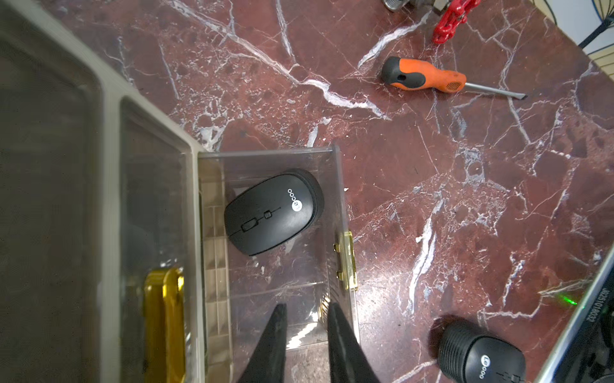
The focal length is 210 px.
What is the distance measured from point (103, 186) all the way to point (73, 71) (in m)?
0.035

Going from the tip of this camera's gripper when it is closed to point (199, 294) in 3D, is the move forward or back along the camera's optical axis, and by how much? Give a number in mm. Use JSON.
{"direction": "forward", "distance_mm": 50}

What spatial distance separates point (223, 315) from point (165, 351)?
0.468ft

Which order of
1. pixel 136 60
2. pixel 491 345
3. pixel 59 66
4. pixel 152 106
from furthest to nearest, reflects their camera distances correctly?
pixel 136 60
pixel 491 345
pixel 152 106
pixel 59 66

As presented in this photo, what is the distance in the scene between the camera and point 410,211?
25.3cm

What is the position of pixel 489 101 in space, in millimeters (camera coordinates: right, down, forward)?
(240, -110, 280)

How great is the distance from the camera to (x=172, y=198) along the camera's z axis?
12.4cm

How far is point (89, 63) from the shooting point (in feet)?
0.237

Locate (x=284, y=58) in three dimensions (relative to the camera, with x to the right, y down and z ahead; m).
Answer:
(-0.026, -0.149, 0.259)

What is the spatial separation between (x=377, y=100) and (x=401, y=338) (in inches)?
10.23

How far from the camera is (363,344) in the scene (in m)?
0.232

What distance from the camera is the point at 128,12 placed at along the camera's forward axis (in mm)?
247

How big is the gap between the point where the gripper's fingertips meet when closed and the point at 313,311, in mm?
154

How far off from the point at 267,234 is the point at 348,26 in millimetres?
260

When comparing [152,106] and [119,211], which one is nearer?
[119,211]

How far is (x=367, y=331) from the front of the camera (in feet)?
0.768

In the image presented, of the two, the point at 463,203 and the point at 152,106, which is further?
the point at 463,203

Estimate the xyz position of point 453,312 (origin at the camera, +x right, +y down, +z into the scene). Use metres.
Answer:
(0.169, 0.131, 0.245)

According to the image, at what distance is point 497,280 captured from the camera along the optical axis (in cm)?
25.4

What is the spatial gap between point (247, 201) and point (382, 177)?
157 mm

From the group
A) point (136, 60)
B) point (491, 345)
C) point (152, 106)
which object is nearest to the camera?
point (152, 106)

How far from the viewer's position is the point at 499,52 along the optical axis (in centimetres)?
29.0

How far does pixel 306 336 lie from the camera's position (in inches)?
8.96

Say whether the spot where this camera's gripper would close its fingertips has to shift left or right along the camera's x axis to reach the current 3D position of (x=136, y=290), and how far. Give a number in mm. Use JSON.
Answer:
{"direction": "left", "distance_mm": 71}

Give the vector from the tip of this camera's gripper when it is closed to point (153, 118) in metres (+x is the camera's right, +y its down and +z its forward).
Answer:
(-0.077, -0.085, 0.013)

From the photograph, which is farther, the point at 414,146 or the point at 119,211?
the point at 414,146

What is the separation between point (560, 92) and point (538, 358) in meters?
0.320
